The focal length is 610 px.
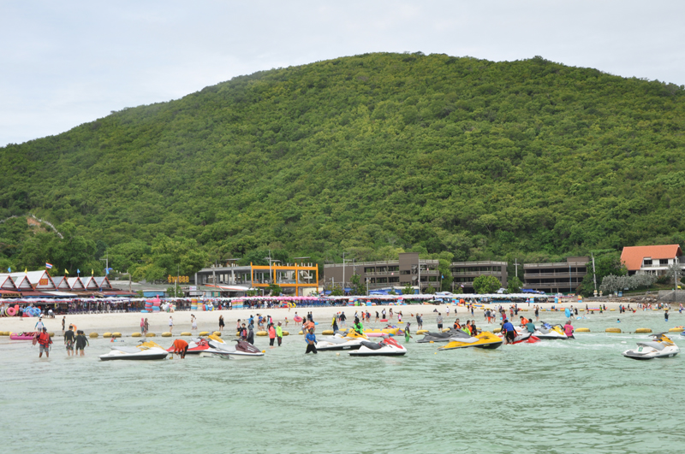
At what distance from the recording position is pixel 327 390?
2178 centimetres

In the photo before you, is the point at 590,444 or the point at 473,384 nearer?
the point at 590,444

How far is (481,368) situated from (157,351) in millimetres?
15546

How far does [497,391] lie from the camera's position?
21.4 metres

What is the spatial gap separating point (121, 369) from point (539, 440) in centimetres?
1872

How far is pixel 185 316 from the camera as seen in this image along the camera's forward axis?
61.8 m

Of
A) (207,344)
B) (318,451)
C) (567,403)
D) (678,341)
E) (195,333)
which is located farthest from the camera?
(195,333)

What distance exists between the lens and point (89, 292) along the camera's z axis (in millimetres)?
77375

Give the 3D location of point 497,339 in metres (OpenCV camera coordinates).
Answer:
(8.45, 6.13, 33.62)

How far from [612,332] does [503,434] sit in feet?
108

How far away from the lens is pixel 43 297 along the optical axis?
68.2m

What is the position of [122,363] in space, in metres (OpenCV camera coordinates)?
(-10.33, 6.42, 28.81)

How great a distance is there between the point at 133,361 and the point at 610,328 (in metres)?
33.9

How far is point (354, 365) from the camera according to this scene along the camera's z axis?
2844cm

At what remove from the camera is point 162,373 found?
2578 centimetres

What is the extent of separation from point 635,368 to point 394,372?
34.5 ft

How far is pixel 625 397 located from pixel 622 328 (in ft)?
105

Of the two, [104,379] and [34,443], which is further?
[104,379]

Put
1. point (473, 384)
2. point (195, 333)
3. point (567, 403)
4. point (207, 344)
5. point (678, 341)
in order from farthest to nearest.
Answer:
1. point (195, 333)
2. point (678, 341)
3. point (207, 344)
4. point (473, 384)
5. point (567, 403)

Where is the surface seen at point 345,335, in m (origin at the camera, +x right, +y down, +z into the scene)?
(0.17, 6.23, 35.22)

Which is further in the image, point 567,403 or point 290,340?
point 290,340

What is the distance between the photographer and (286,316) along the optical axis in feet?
222

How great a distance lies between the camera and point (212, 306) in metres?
78.4
